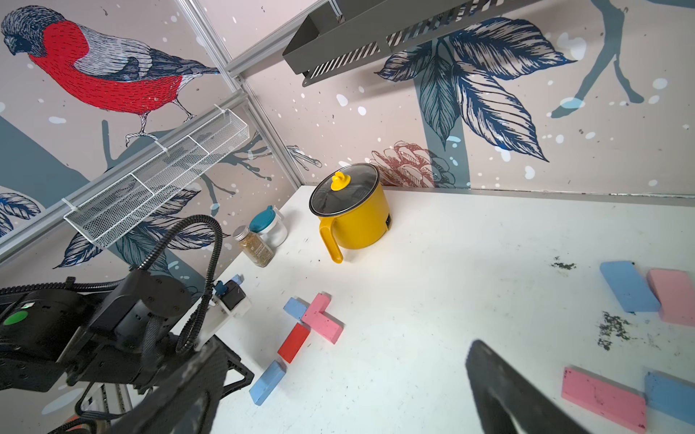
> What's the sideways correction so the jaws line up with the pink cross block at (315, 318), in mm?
left by 62
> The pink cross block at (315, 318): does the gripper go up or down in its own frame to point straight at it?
down
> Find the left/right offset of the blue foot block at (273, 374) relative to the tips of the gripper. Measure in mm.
left by 128
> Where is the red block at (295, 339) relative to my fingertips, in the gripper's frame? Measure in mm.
left by 97; down by 315; forward by 249
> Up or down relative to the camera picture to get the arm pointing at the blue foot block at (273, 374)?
down
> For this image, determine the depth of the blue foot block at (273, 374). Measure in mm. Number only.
427
